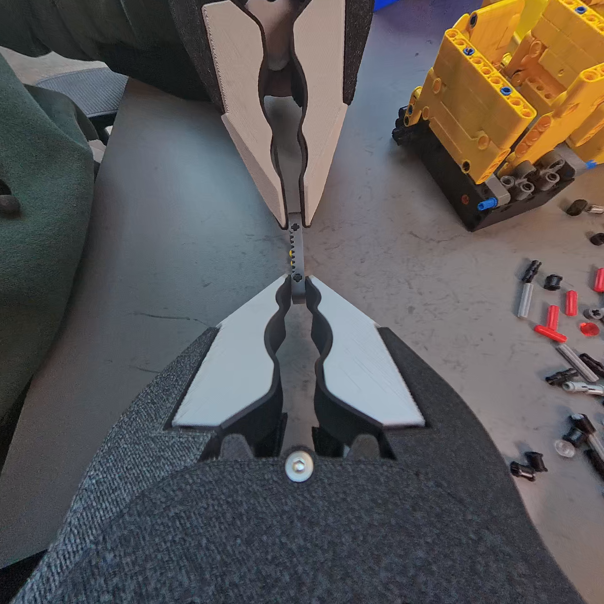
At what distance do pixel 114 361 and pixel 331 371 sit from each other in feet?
0.558

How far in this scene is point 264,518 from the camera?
0.045 m

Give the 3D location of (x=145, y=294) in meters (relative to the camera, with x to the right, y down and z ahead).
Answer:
(-0.115, -0.005, 0.187)

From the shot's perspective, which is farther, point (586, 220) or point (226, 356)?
point (586, 220)

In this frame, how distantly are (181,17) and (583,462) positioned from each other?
0.297 m

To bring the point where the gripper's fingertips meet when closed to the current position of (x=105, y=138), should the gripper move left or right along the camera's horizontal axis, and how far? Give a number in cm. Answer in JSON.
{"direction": "left", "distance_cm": 26.2}

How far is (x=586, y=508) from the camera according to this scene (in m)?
0.130

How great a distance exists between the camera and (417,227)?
0.184 metres

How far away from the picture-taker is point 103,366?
0.174 meters

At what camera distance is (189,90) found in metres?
0.235

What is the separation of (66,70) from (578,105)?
59.2 cm

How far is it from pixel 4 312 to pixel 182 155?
168 millimetres

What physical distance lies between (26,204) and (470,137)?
271 millimetres

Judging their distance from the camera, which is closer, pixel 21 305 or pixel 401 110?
pixel 21 305

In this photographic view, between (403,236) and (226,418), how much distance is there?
17.0cm

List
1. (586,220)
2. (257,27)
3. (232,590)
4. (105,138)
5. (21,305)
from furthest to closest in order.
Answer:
(105,138)
(586,220)
(21,305)
(257,27)
(232,590)

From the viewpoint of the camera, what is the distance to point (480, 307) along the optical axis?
16.4 centimetres

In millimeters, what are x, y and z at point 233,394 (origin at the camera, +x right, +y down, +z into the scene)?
(-19, 26, 70)

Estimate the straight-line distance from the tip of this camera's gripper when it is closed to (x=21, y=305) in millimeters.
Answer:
171

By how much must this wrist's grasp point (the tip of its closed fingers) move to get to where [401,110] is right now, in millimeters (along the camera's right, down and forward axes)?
(74, -128, 35)

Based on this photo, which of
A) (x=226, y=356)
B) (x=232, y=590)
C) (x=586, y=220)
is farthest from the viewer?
(x=586, y=220)

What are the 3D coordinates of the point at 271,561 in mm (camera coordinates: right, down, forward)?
(-5, 41, 40)

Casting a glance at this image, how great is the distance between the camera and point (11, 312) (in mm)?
150

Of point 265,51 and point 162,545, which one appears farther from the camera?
point 265,51

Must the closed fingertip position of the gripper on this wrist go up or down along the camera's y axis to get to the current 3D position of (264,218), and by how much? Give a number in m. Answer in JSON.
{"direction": "up", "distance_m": 0.050}

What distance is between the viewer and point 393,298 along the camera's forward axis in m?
0.171

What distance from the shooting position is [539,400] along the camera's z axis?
0.480 ft
